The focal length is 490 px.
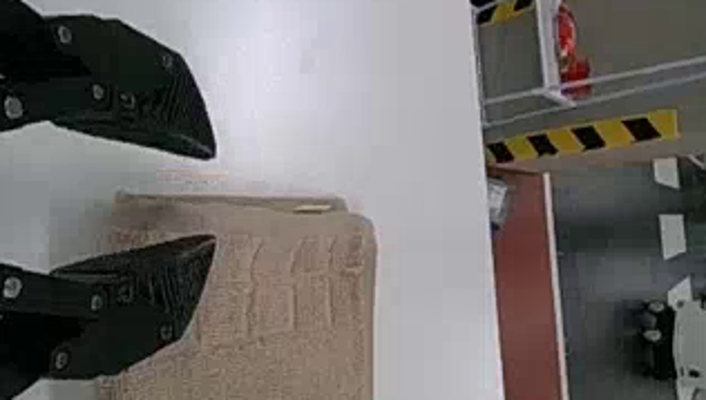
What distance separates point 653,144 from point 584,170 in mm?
1760

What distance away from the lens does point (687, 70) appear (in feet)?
5.17

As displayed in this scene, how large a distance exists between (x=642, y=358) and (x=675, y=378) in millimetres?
322

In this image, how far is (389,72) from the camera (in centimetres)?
38.9

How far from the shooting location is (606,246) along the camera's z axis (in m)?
3.71

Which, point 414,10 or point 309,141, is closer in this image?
point 309,141

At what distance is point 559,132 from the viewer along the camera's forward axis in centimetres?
190.6

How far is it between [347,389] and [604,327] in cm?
375.3

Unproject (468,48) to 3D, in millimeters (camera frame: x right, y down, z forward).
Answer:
(118, -155, 485)

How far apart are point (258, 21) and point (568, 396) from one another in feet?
10.17

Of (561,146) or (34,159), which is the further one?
(561,146)

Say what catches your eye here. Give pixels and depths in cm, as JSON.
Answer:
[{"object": "towel", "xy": [275, 376], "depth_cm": 26.7}]

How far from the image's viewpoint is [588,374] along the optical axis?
310.1 cm

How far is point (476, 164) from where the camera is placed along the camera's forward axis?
0.47 meters

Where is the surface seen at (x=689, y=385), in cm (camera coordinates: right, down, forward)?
(287.8, 158.9, 395.6)

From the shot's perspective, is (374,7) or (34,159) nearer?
(34,159)

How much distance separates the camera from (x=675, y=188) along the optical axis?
257.47 inches

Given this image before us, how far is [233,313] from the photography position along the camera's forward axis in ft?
0.83
